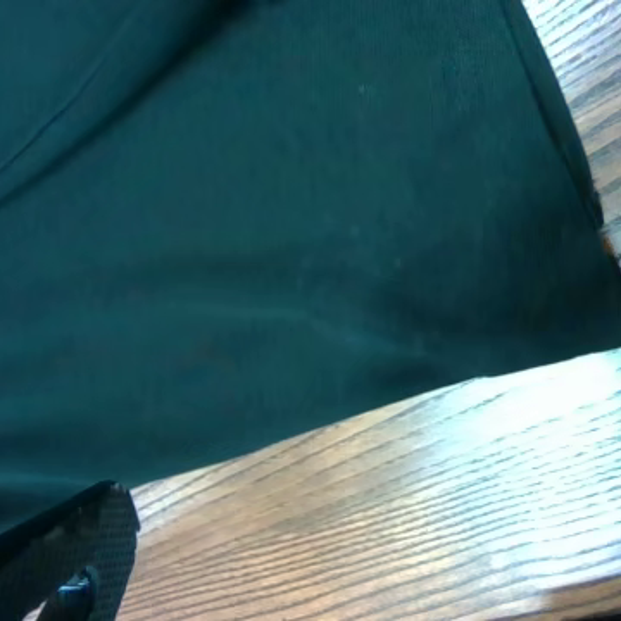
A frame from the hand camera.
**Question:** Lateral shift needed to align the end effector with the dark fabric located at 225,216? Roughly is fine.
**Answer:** left 6 centimeters

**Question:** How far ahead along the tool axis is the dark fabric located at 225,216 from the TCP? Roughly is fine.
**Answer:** 13 centimeters

